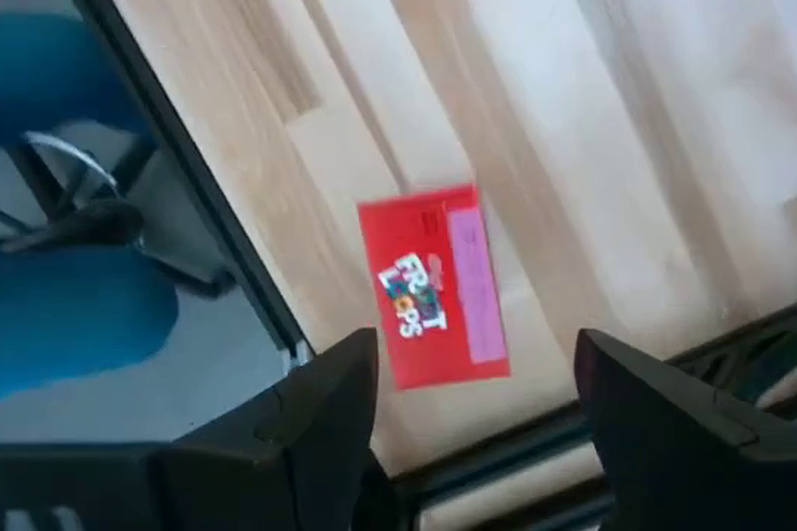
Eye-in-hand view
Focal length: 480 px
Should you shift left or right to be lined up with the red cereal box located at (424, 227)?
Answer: Should be left.
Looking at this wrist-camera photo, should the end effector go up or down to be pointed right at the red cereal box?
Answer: Move up in the image.
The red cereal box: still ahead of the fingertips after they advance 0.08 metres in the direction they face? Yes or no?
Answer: no
